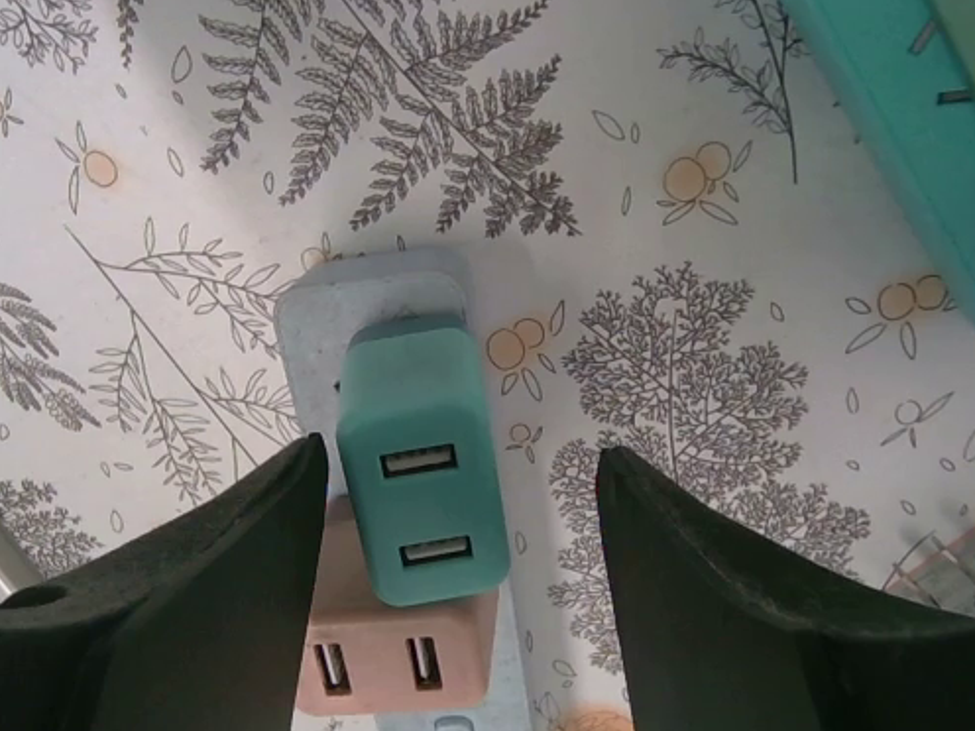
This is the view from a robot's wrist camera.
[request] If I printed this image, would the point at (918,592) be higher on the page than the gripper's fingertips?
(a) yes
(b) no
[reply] (b) no
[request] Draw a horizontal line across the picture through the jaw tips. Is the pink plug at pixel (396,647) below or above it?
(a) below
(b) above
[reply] (a) below
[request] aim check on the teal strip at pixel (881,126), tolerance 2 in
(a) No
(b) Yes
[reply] (a) No
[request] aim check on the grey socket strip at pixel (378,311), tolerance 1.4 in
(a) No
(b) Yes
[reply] (b) Yes
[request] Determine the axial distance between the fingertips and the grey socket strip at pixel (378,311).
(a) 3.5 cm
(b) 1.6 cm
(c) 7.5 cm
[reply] (a) 3.5 cm
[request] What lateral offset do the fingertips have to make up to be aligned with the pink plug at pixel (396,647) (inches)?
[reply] Left 0.5 in
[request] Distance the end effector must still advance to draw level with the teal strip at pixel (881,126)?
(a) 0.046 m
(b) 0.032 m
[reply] (a) 0.046 m
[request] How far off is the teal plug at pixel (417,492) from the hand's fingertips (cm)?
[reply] 2.0 cm
